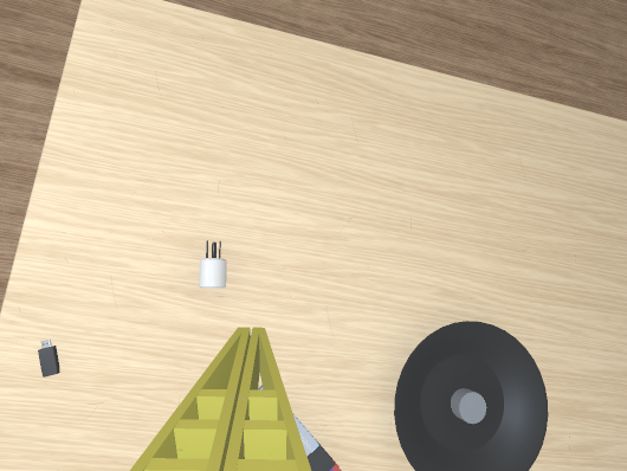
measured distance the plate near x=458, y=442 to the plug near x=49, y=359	43.5 centimeters
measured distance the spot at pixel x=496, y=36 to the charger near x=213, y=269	192.4 centimeters
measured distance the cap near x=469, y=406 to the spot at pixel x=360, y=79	39.6 centimeters
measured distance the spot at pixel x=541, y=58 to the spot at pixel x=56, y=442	220.8 centimeters
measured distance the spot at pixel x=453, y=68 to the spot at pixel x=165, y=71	158.4 centimeters
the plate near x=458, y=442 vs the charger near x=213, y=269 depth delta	5.8 centimeters
